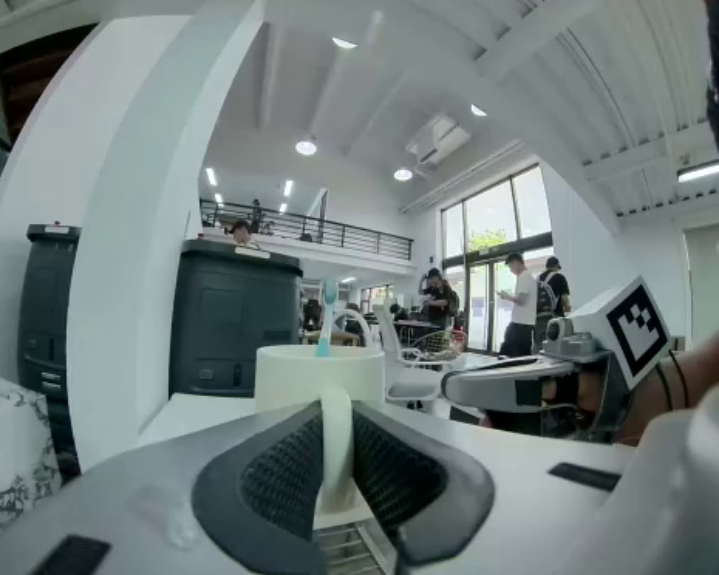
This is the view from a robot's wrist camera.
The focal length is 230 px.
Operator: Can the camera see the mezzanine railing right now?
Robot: yep
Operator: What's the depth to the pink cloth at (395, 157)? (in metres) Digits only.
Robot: pink cloth not visible
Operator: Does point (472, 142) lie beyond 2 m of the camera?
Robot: yep
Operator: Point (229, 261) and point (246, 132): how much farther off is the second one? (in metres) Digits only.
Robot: 4.02
